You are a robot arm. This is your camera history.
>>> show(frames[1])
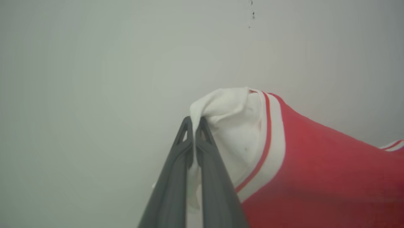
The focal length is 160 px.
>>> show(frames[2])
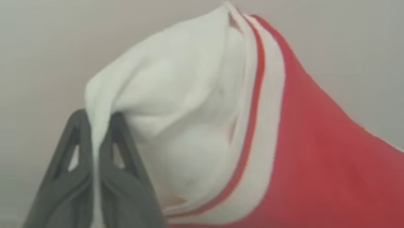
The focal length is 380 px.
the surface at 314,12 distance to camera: 386 mm
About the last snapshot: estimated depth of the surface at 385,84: 461 mm
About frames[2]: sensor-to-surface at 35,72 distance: 338 mm
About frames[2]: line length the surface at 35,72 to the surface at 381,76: 367 mm
